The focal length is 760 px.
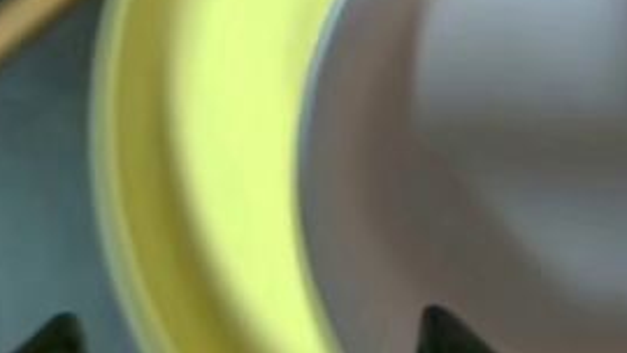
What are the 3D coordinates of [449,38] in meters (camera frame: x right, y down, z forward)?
(0.030, -0.031, 0.171)

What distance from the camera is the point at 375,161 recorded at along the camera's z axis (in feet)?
0.57

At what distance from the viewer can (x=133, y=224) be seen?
0.15 m

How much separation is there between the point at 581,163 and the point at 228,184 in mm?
80

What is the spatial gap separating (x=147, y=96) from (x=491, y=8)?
0.257 ft

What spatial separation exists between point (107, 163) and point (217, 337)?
44 millimetres

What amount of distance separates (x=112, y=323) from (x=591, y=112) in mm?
119

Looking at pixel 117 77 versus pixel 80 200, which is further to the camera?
pixel 80 200

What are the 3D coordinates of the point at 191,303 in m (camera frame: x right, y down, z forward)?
(-0.026, 0.026, 0.160)

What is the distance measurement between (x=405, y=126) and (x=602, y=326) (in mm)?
63

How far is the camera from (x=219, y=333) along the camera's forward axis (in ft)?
0.53

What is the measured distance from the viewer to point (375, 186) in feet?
0.57

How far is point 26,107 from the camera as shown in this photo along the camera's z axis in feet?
0.54

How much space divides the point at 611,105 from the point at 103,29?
116mm

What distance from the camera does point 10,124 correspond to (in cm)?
16.6

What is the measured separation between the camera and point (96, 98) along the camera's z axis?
16.6 cm

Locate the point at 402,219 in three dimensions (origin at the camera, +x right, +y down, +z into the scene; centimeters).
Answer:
(2.0, 0.9, 17.5)

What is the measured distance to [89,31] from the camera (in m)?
0.17

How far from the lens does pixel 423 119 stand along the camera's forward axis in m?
0.17

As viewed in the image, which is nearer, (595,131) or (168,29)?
(168,29)

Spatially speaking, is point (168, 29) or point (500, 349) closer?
point (168, 29)
